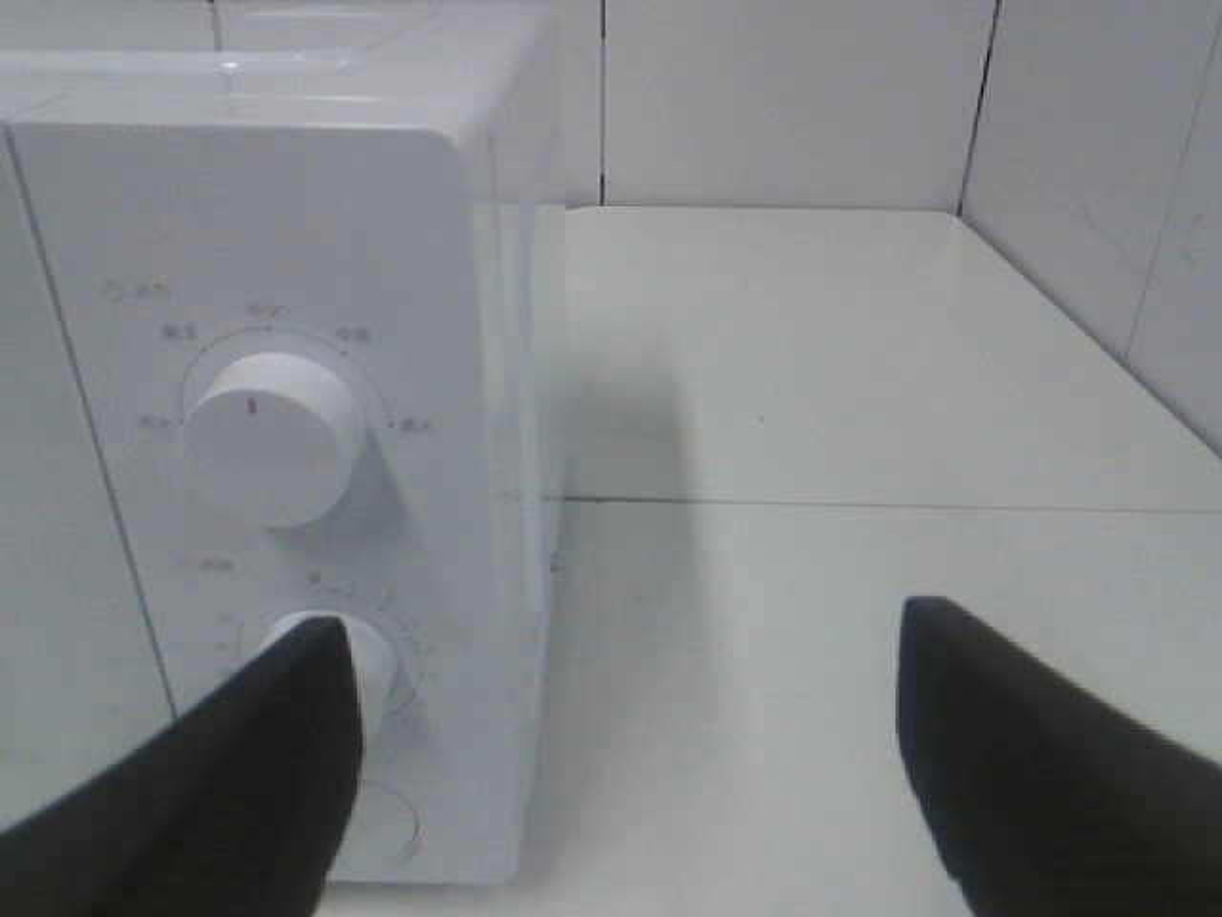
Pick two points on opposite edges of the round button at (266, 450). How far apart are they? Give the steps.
Real size ~ 3.8 cm
Edge pixels: (228, 510), (323, 366)
Size in the image = sqrt((323 - 228)**2 + (510 - 366)**2) = 173 px
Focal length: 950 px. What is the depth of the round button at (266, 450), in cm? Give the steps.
Depth = focal length * real size / size in the image = 950 * 3.8 / 173 = 20.9 cm
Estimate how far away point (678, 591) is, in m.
0.405
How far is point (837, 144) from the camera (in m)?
0.813
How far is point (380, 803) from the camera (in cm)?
26.7
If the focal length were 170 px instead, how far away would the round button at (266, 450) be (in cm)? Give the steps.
Depth = focal length * real size / size in the image = 170 * 3.8 / 173 = 3.7 cm
